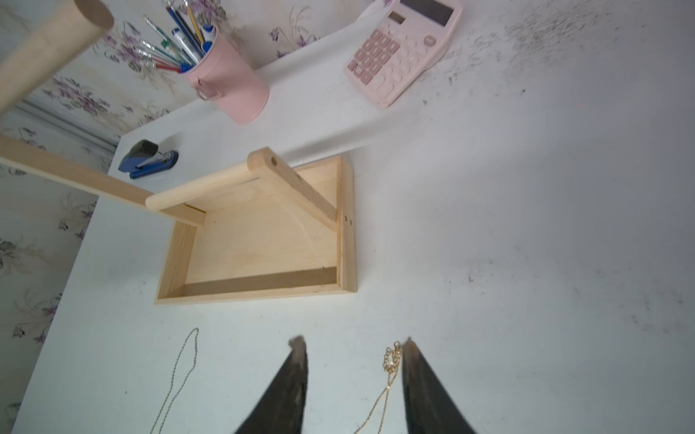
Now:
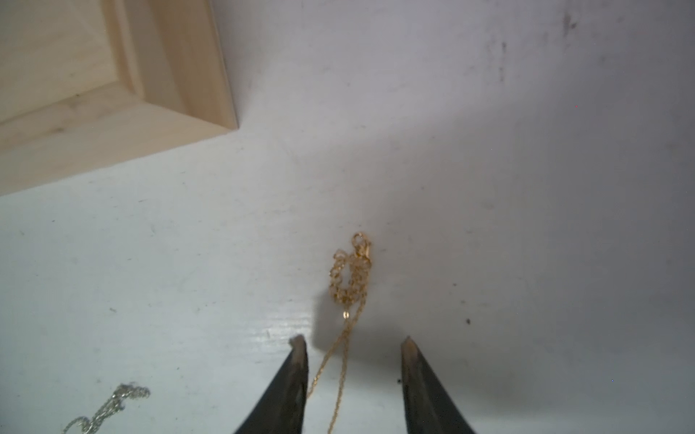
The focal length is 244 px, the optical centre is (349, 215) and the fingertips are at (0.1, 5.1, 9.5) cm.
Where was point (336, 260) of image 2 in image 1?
[386, 352]
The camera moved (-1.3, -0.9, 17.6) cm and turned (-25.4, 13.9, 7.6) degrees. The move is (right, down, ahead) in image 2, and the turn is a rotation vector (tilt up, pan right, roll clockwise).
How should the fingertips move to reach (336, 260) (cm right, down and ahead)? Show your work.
Same point in image 1: (386, 352)
Lens distortion: small, but non-square pixels can throw off triangulation
Depth ≈ 9.9 cm
Right of the camera = (x − centre x) × depth / focal length = (336 − 349) × 9.9 / 244 = -0.5 cm
Down from the camera = (y − centre y) × depth / focal length = (260 − 215) × 9.9 / 244 = 1.8 cm
From the fingertips = (right, down, depth) − fingertips = (-0.5, 1.8, 9.9) − (0.1, 5.1, 9.5) = (-0.6, -3.3, 0.4) cm
Would the fingertips close on that exact spot? no
